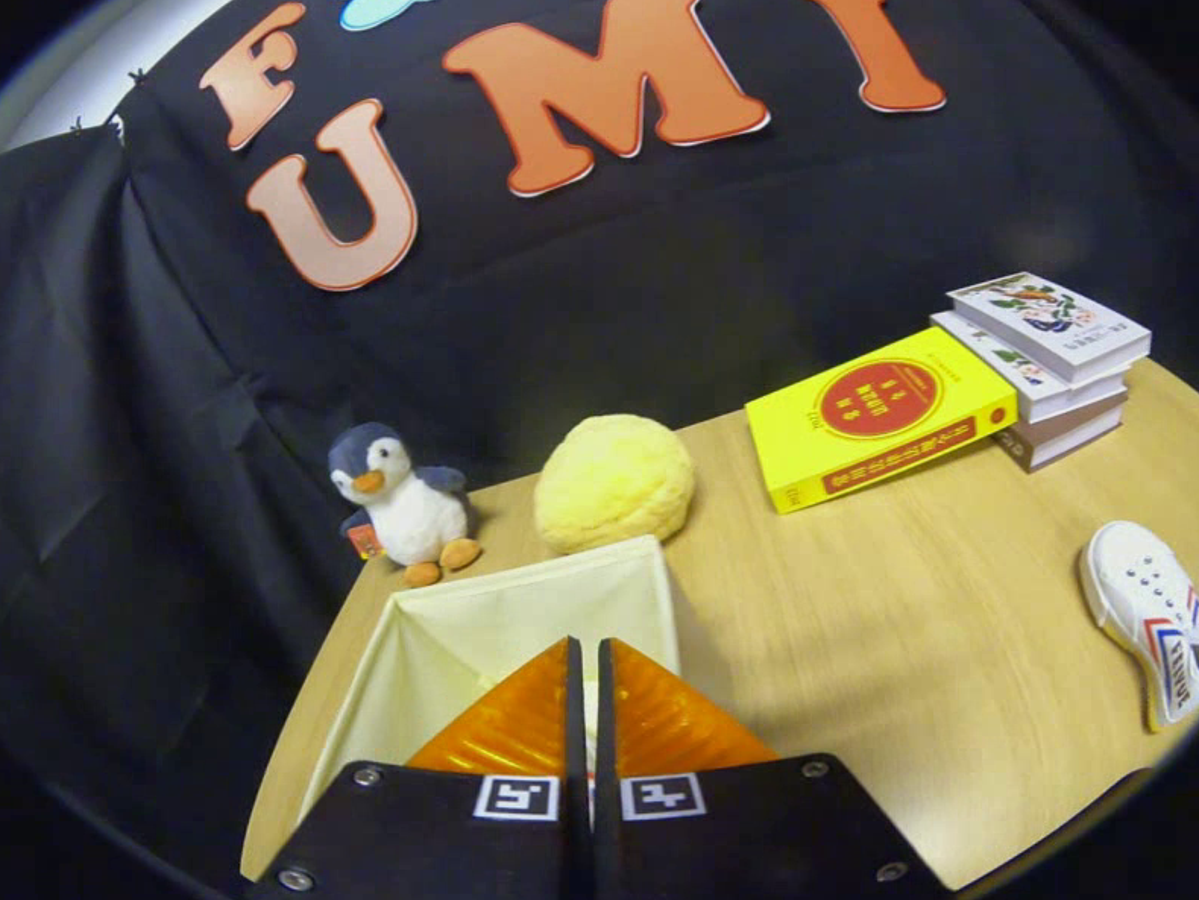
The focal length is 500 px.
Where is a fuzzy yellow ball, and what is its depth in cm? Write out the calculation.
Location: (619, 483)
Opposite edges: (534, 491), (693, 468)
Apparent size = √((693 - 534)² + (491 - 468)²) = 161 px
Physical size ≈ 15.0 cm
Depth = focal length × physical size / apparent size = 500 × 15.0 / 161 = 46.6 cm
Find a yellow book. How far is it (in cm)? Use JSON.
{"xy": [862, 422], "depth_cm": 42.9}
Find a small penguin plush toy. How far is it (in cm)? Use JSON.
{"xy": [410, 498], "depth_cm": 56.1}
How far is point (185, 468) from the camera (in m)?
0.729
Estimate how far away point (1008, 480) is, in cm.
33.8
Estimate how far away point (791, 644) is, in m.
0.317
